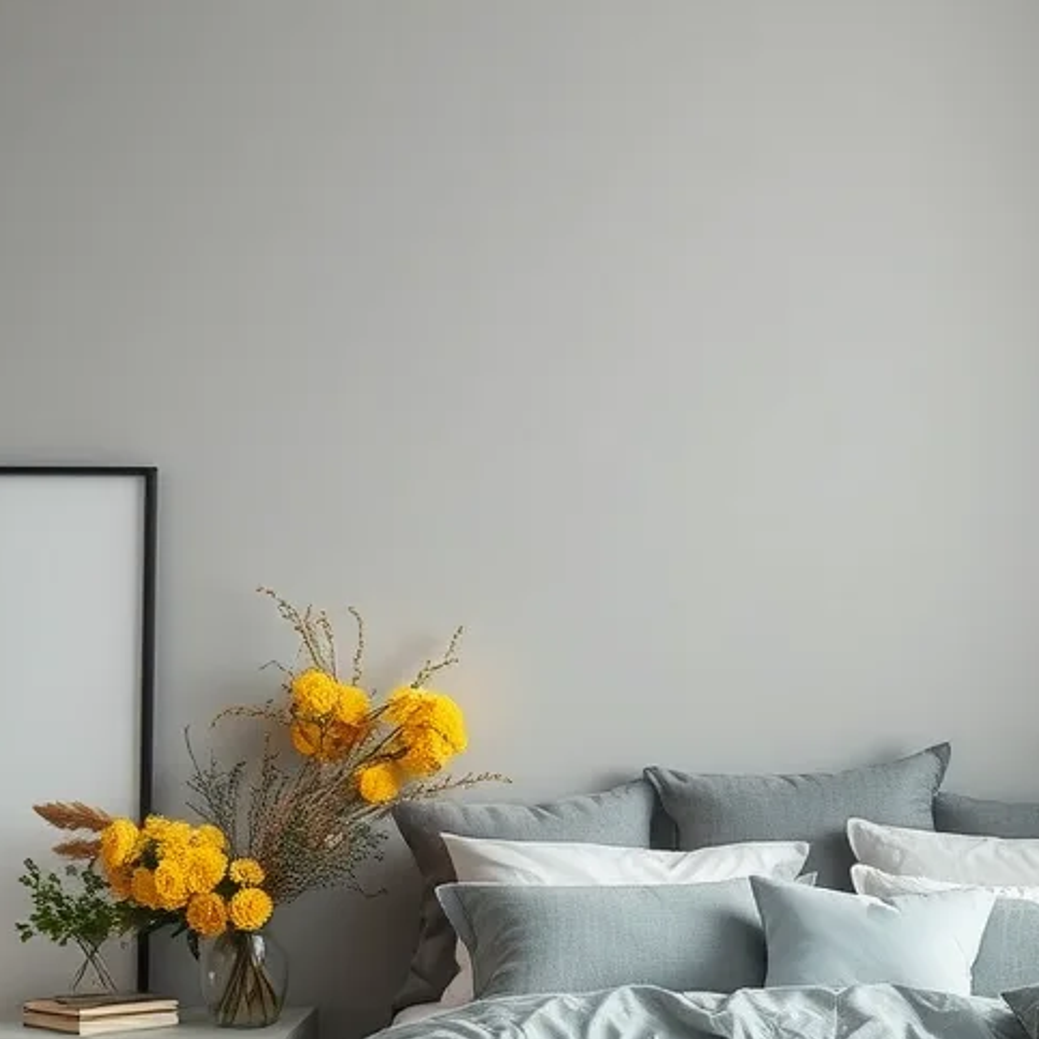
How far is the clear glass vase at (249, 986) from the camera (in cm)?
468.8
